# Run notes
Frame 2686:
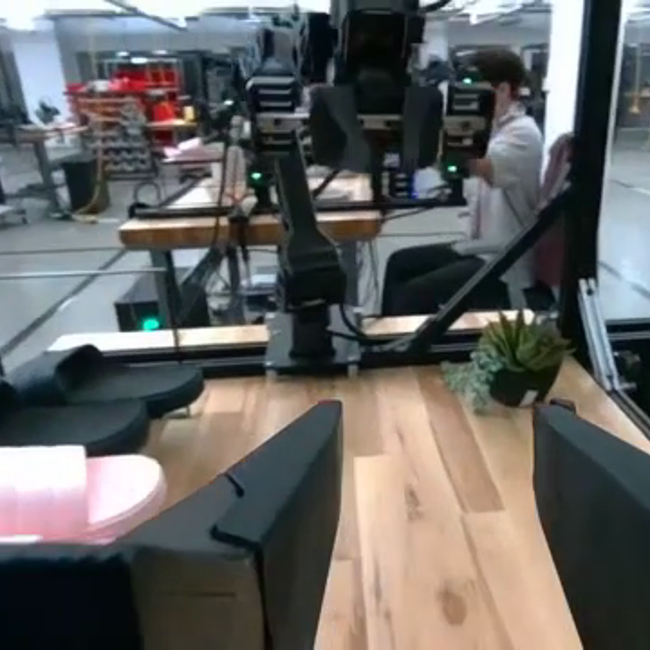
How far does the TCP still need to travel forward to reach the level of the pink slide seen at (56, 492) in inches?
10.1
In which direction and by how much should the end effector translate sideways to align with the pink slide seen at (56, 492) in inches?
left by 10.0
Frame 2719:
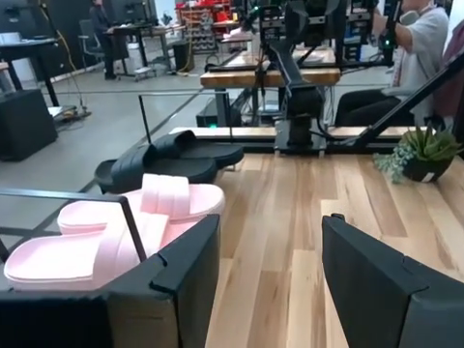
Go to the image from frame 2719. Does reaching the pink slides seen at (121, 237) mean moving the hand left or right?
left
